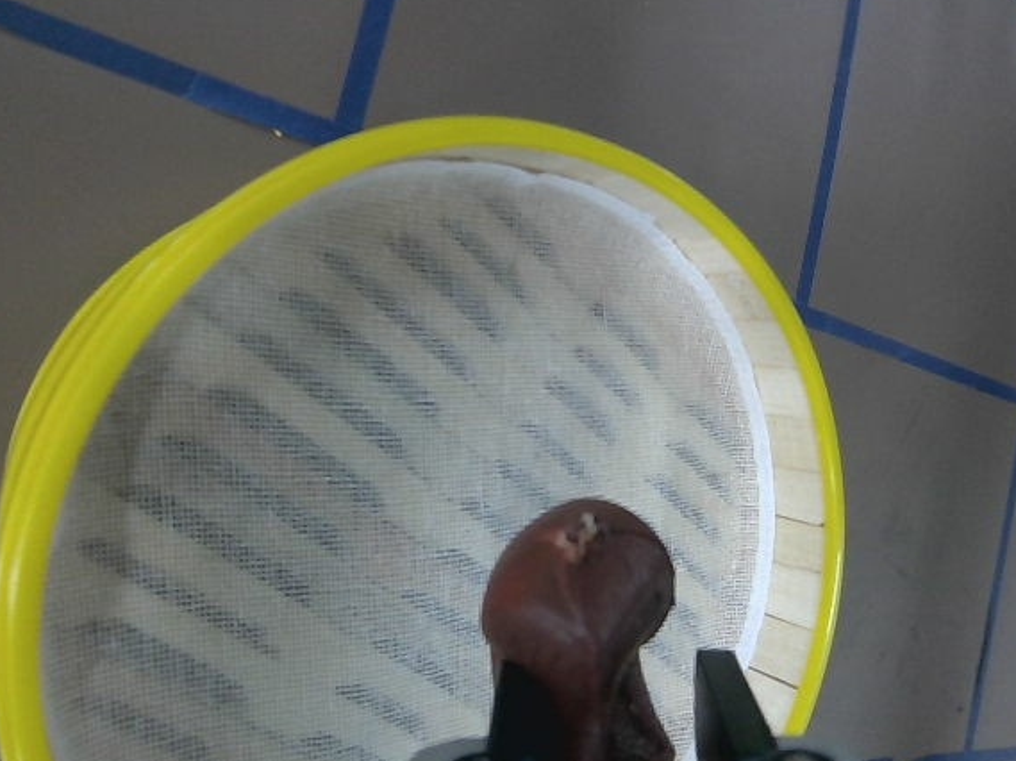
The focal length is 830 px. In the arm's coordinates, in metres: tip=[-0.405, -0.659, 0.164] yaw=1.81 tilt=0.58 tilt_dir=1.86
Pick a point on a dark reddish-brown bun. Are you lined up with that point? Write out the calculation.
Dark reddish-brown bun: at (577, 626)
Going straight down, the gripper lands at: (618, 701)
Offset right in the image ≈ -0.017 m
Offset up in the image ≈ 0.022 m
Image right, in the arm's axes = (cos(yaw), sin(yaw)) = (cos(1.81), sin(1.81)) = (-0.237, 0.972)
Image up, in the arm's axes = (-sin(yaw), cos(yaw)) = (-0.972, -0.237)
Move = offset right · image right + offset up · image up = -0.017 · (-0.237, 0.972) + 0.022 · (-0.972, -0.237) = (-0.017, -0.022) m
New position = tip + move = (-0.405, -0.659) + (-0.017, -0.022) = (-0.422, -0.681) m
Length of the move = √((-0.017)² + (-0.022)²) = 0.028 m
Lined up (within 0.02 m)? 0.028 ≥ 0.02, so no
